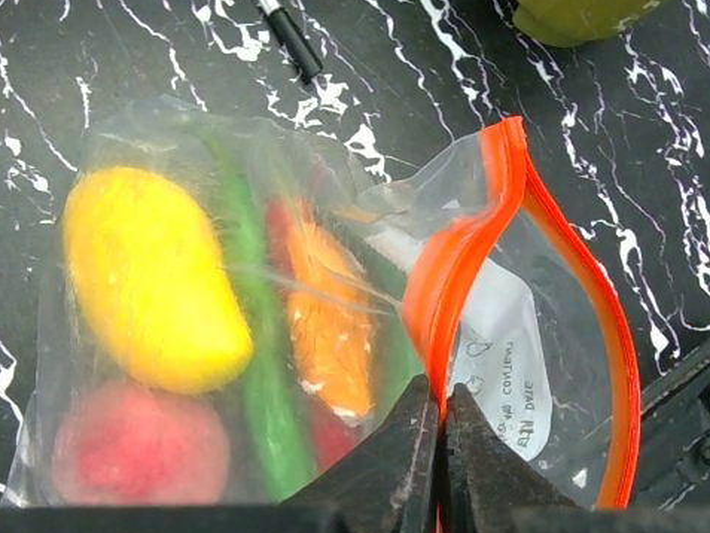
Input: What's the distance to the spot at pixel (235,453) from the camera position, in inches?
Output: 11.6 in
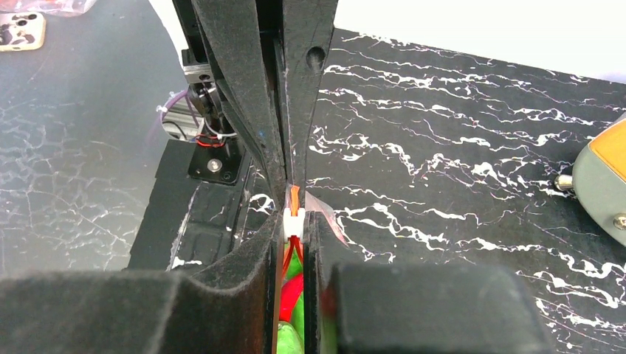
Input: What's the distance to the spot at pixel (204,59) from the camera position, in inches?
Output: 6.7 in
